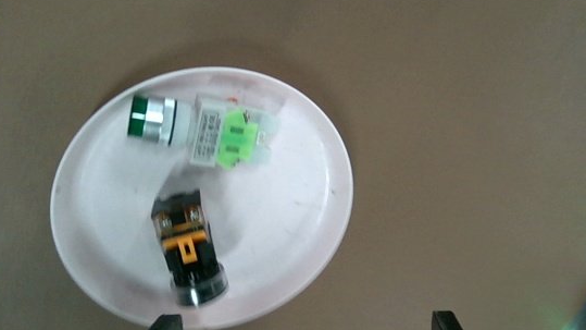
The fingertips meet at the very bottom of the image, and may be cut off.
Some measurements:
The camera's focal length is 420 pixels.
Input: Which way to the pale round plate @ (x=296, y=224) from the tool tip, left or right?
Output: left
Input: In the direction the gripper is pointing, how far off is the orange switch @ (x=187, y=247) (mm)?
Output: 88
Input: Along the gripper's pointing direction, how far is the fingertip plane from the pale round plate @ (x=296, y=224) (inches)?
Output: 6.1
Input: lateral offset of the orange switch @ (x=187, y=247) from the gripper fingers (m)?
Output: left by 0.080
